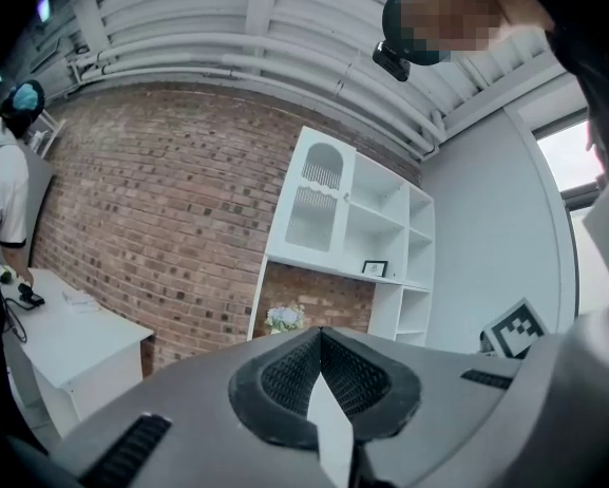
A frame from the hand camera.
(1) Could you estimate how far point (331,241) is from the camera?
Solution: 626mm
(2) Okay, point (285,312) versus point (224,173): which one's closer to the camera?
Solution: point (285,312)
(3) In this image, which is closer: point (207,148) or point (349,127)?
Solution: point (207,148)
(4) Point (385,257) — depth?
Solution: 872mm
